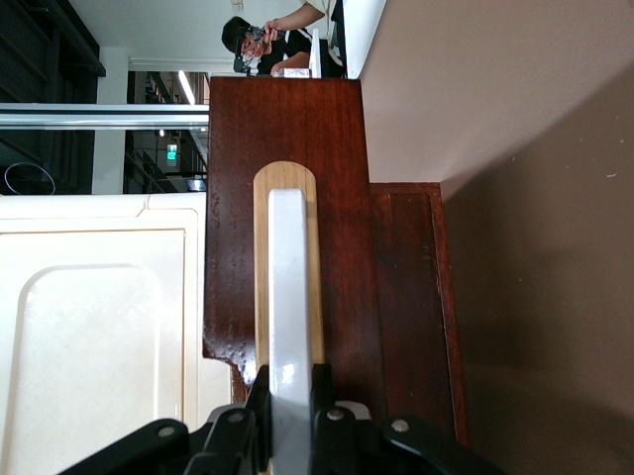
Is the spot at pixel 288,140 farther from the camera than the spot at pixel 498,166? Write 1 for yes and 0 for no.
0
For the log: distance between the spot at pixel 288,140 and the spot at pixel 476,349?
about 0.233 meters
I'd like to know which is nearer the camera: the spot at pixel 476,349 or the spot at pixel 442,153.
the spot at pixel 476,349
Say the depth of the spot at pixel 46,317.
about 0.326 meters
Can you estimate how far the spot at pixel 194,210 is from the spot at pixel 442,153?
about 0.236 meters
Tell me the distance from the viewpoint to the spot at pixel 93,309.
about 0.331 meters
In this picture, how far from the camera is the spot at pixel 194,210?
about 0.353 meters
